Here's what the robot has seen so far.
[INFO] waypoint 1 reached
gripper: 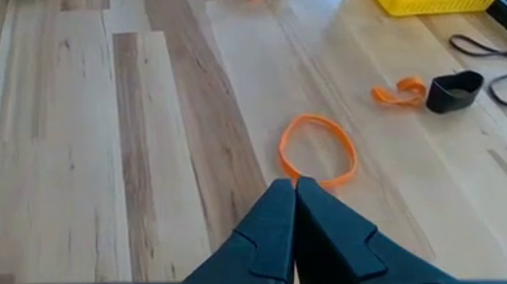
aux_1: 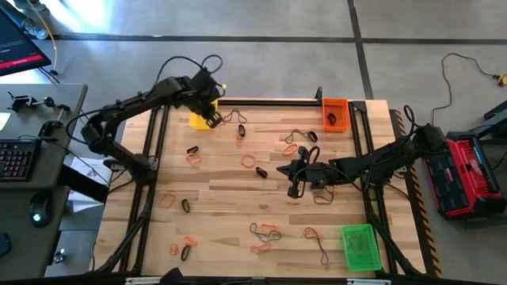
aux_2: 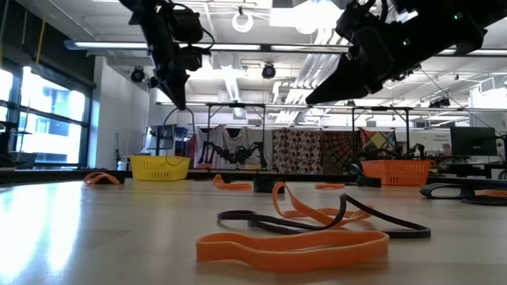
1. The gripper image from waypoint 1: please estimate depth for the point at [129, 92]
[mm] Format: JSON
{"estimate_mm": 313}
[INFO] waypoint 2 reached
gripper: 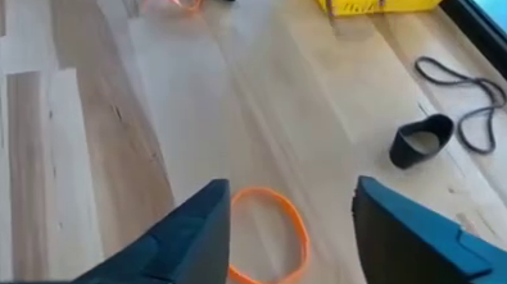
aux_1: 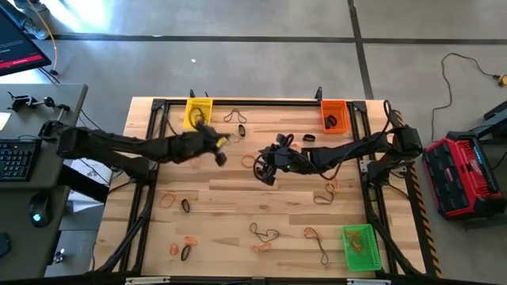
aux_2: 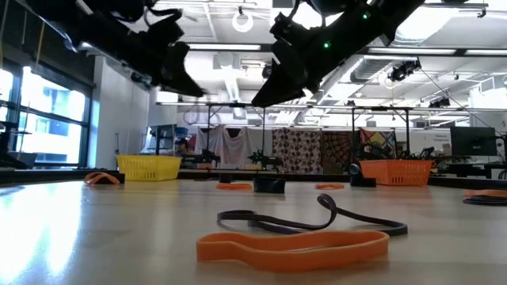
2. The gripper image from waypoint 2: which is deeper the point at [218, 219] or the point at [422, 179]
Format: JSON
{"estimate": "point at [422, 179]"}
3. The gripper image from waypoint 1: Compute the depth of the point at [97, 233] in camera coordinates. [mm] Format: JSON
{"estimate_mm": 238}
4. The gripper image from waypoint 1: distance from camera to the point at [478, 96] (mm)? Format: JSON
{"estimate_mm": 360}
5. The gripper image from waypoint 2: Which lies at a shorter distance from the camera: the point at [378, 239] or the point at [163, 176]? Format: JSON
{"estimate": "point at [378, 239]"}
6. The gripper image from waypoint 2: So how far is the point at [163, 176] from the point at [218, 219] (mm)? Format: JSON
{"estimate_mm": 183}
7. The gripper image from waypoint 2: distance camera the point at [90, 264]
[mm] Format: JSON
{"estimate_mm": 223}
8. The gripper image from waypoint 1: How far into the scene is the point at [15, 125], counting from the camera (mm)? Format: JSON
{"estimate_mm": 281}
